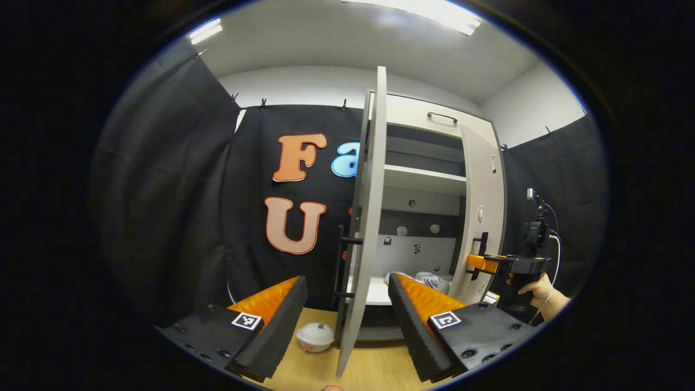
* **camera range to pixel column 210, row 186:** 0.711 metres
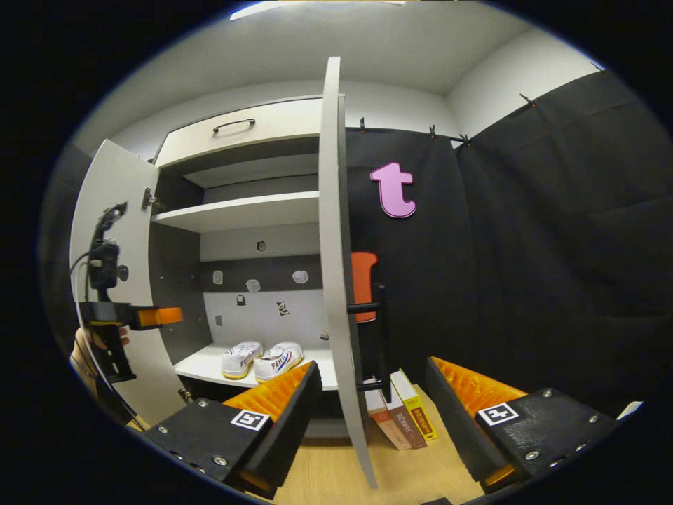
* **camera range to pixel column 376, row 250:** 0.882 metres
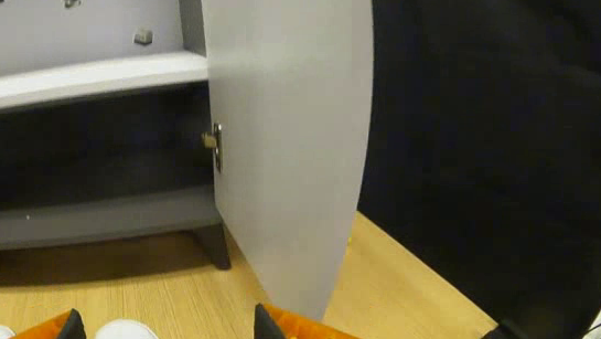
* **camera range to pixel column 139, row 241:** 0.566 metres
